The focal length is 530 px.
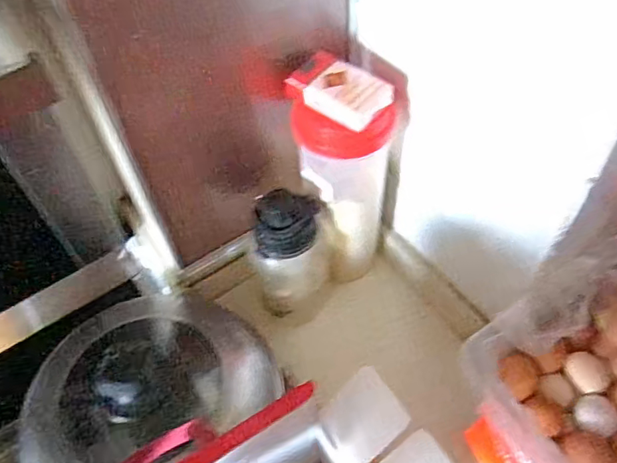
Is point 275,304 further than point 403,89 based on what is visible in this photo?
Yes

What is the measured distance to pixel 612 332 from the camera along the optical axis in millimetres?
541

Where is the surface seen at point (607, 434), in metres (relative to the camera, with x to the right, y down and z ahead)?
(0.290, 0.195, 0.511)

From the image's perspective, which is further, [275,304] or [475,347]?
[275,304]

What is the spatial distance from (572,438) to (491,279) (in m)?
0.171

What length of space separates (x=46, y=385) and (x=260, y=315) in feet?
0.770

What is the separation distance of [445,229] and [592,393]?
0.733ft

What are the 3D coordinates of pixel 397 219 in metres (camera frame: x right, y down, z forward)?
(0.116, -0.016, 0.680)

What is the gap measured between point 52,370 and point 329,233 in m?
0.315

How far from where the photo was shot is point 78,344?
57.7cm

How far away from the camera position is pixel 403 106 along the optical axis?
0.522 m

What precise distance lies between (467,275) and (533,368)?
4.63 inches

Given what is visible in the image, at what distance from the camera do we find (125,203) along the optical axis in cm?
70.7

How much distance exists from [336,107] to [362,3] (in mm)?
114

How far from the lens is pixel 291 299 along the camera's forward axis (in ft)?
2.058

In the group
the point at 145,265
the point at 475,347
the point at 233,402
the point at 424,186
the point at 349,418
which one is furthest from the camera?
the point at 145,265

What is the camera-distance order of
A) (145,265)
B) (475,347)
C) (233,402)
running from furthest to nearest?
(145,265)
(233,402)
(475,347)

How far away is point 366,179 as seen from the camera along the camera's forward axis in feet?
1.881

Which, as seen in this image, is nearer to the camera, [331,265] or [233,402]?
[233,402]

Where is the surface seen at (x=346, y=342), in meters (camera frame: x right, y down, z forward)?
(0.051, 0.148, 0.721)

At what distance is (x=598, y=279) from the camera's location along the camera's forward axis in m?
0.539

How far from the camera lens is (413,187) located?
63.9cm

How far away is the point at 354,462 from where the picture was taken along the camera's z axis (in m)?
0.411
